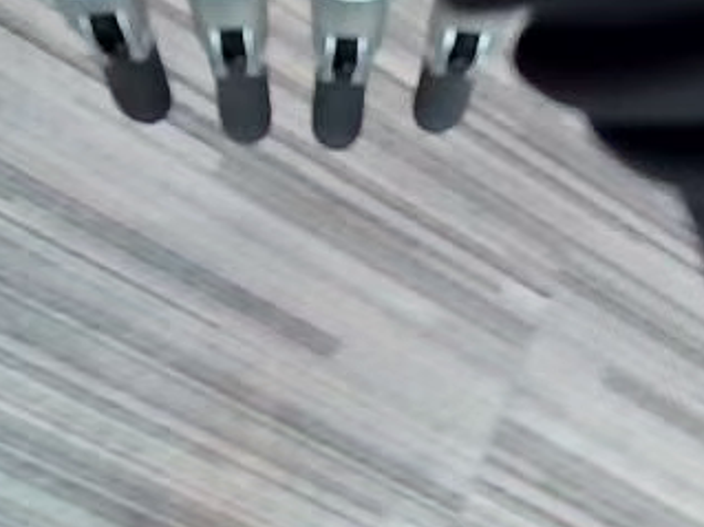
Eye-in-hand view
> What's the 3D distance pixel (212, 495) to pixel (177, 113)?
roughly 32 centimeters
> If I'm looking through this camera, how far away is pixel (212, 495)?
roughly 53 centimeters
> What's the distance to pixel (577, 234) from the camera position?
roughly 67 centimeters
> How far away does pixel (301, 214) sit from the point where this was shot?
roughly 58 centimeters
> How far into the scene is pixel (20, 464), counting from the camera?
roughly 49 centimeters
> Checking: how far is pixel (698, 517) from my camera right now?
roughly 68 centimeters
